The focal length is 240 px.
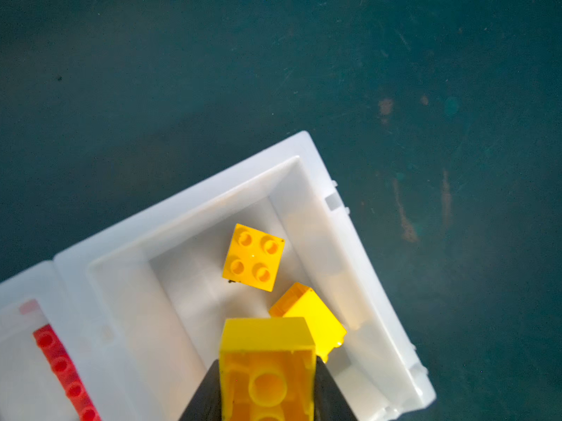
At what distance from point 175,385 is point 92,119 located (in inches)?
6.87

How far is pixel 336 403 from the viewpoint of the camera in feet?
0.216

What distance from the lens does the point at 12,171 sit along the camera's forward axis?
15.1cm

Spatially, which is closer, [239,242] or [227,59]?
[239,242]

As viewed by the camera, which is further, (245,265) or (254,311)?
(254,311)

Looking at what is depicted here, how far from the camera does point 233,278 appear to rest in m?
0.138

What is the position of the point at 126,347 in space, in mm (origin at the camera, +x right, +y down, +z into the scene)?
(-64, 53, 91)

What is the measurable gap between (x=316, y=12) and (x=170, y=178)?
181 mm

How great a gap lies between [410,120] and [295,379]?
0.733 ft

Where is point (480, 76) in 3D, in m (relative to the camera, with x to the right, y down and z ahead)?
(0.189, -0.119, 0.244)

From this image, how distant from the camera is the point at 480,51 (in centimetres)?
24.7

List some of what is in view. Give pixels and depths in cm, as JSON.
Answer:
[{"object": "yellow lego", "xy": [266, 339], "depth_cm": 8.1}]

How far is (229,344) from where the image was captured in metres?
0.076

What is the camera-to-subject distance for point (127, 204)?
0.540 ft

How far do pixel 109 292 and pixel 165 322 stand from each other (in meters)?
0.055

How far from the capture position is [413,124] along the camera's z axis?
0.223 m

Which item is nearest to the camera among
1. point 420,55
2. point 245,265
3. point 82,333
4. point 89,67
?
point 82,333

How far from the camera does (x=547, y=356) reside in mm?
231
